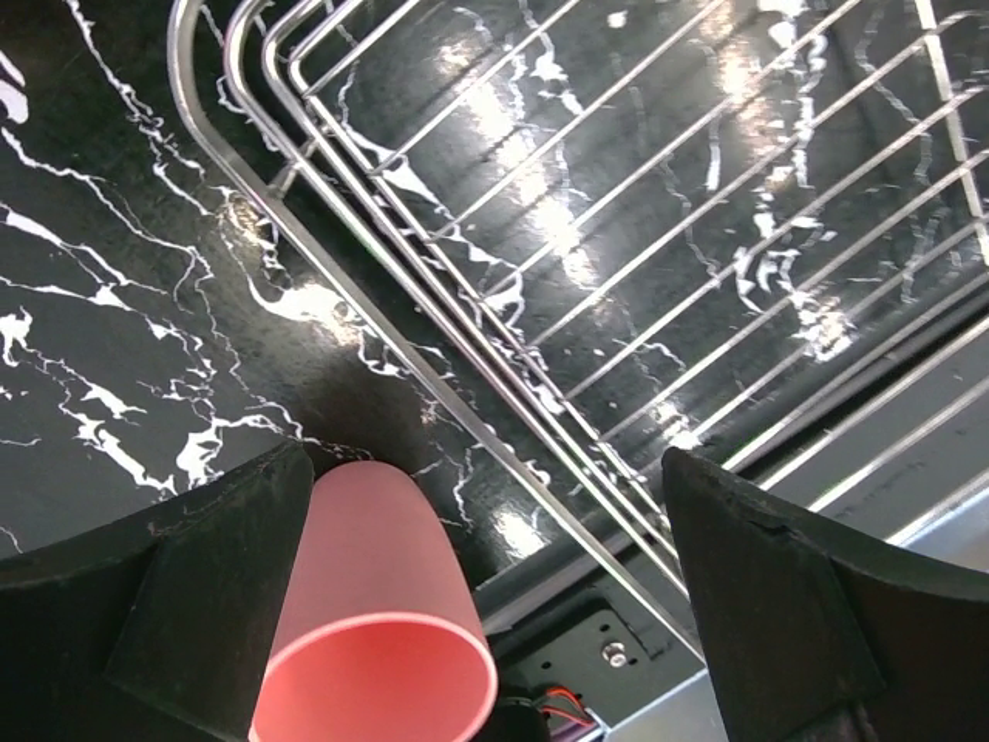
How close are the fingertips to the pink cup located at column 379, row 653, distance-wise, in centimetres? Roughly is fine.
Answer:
Approximately 13cm.
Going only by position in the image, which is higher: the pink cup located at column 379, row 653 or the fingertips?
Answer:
The fingertips.
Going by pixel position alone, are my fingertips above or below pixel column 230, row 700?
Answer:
Above.
